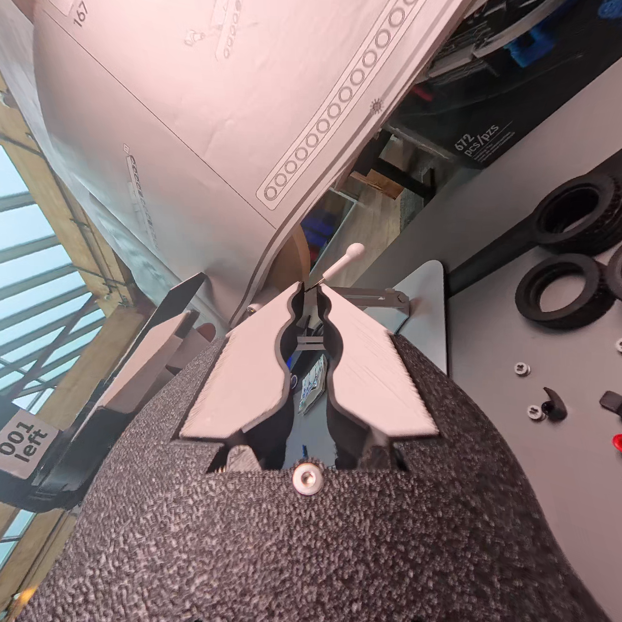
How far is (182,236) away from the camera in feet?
0.579

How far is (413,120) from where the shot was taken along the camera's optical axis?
0.246 metres

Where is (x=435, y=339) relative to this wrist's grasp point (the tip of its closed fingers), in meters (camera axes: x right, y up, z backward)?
(0.115, -0.041, -0.089)

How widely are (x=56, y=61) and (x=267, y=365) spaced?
21.8 cm

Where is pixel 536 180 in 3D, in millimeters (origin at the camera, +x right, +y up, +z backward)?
(178, 103, -206)

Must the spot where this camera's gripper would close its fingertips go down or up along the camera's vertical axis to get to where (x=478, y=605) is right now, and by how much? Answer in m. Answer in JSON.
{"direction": "down", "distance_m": 0.057}

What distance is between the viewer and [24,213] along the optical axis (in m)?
3.729

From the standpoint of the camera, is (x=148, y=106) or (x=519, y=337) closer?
(x=148, y=106)

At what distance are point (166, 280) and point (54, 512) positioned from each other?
6256 mm

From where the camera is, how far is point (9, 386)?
14.521ft

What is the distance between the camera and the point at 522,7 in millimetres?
168

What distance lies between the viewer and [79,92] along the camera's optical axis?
0.152 metres

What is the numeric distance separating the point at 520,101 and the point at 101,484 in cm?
33.8

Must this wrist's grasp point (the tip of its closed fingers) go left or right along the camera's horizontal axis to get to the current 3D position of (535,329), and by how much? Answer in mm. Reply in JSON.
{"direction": "right", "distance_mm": 142}

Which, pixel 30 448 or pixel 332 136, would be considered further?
pixel 30 448

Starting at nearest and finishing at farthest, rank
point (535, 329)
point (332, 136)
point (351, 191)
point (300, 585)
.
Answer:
point (300, 585) < point (332, 136) < point (535, 329) < point (351, 191)

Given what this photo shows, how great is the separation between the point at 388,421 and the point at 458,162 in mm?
324

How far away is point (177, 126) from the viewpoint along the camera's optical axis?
0.137 m

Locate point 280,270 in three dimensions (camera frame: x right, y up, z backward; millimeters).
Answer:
(-19, 26, -166)

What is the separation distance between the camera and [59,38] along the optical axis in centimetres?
14.3

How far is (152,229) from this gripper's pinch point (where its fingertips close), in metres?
0.130

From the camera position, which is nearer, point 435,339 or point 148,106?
point 148,106

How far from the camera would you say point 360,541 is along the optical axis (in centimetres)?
4.4

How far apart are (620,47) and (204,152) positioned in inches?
11.06

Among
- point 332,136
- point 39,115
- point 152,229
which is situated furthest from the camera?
point 39,115

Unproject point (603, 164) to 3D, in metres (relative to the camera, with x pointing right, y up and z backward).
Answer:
(0.183, 0.092, -0.163)

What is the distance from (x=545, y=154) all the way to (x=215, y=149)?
249 mm
